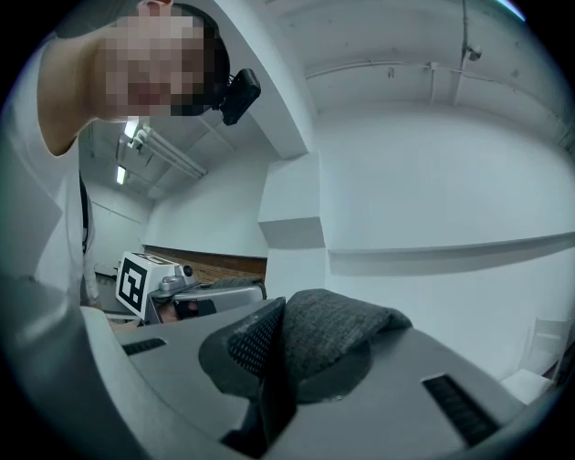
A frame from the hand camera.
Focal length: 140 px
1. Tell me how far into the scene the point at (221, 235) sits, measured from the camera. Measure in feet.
4.7
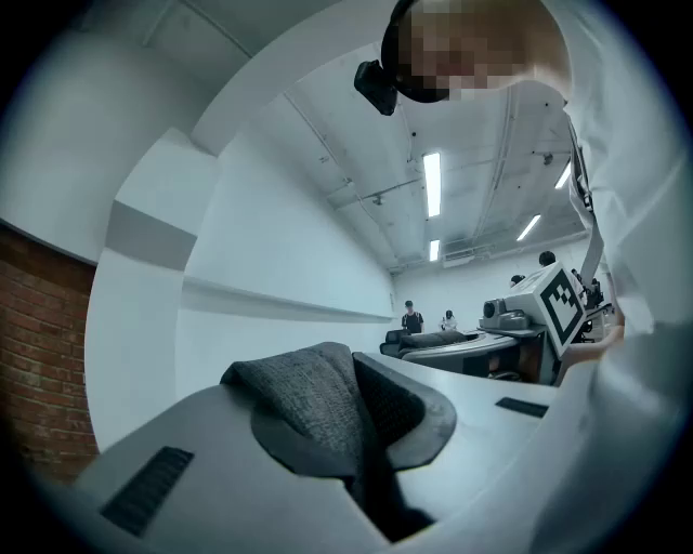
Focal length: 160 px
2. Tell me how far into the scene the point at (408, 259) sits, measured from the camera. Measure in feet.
15.9
